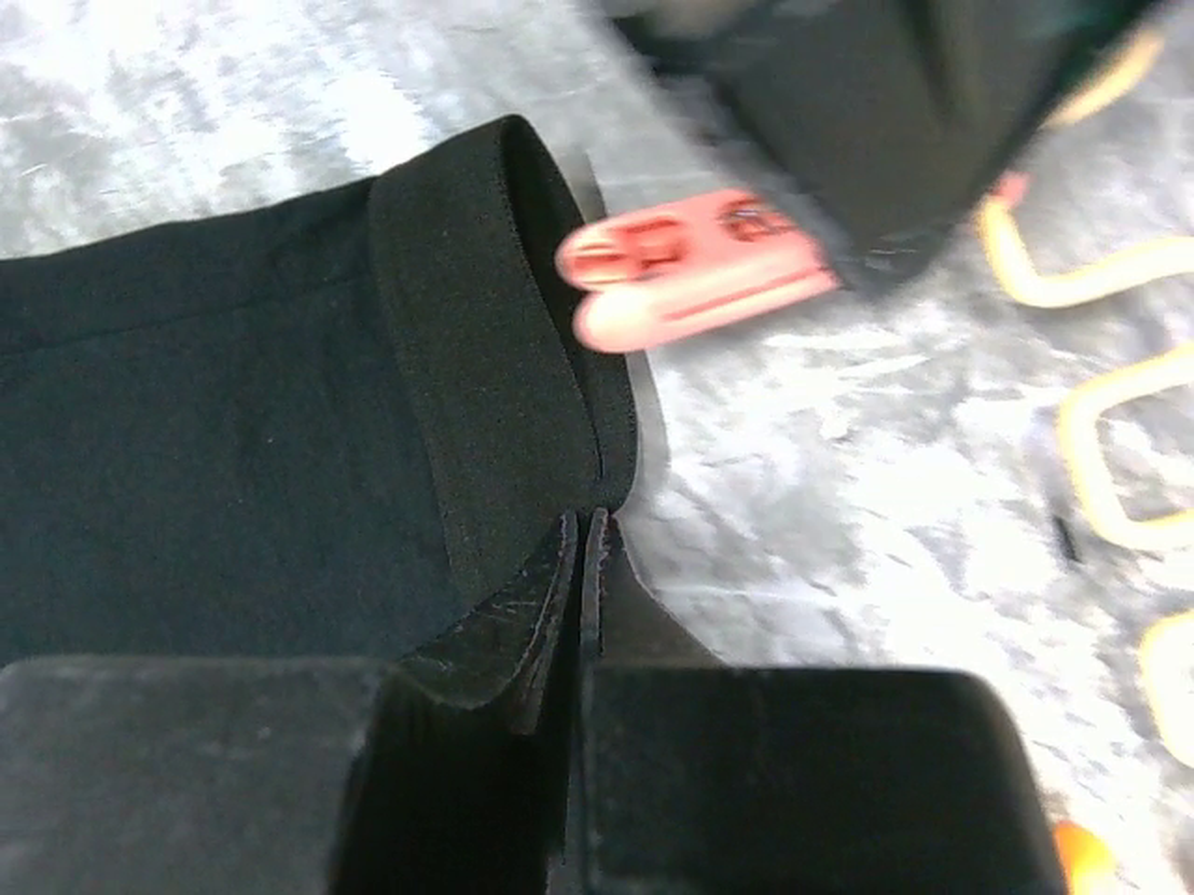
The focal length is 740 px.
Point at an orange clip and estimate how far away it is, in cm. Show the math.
Pixel: (674, 271)
Edge pixels: (677, 203), (712, 326)
Span in the image = √((712 - 677)² + (326 - 203)²) = 128 px
Real span ≈ 2.2 cm
Distance from the camera = focal length × real span / span in the image = 740 × 2.2 / 128 = 12.7 cm
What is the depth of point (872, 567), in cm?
15.4
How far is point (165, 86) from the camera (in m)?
0.16
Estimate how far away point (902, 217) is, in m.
0.10
